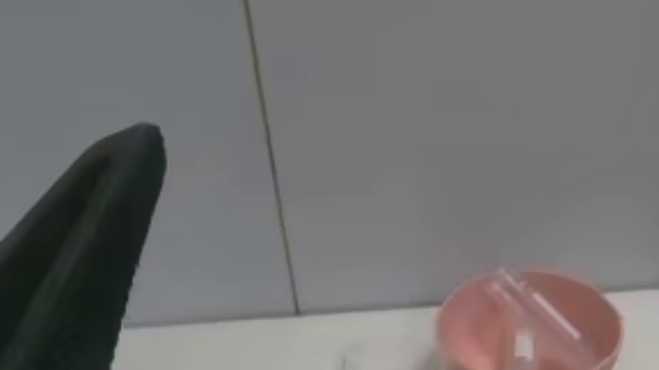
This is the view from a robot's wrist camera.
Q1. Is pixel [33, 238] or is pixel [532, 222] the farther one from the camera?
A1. pixel [532, 222]

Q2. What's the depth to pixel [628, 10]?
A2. 0.604 meters

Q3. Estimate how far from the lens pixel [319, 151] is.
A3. 0.680 meters

